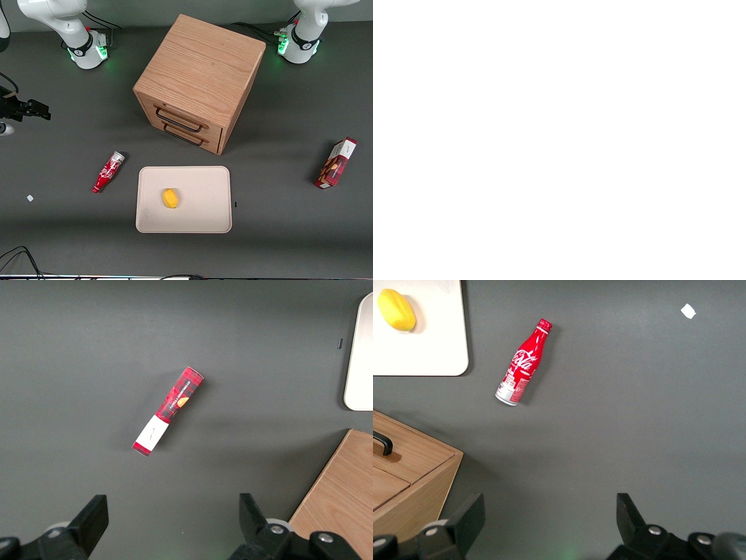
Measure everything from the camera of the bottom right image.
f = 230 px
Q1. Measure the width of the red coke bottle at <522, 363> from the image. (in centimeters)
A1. 5.1 cm

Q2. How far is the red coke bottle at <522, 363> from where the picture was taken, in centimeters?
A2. 44.8 cm

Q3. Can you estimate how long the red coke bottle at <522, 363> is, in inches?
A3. 7.3 in

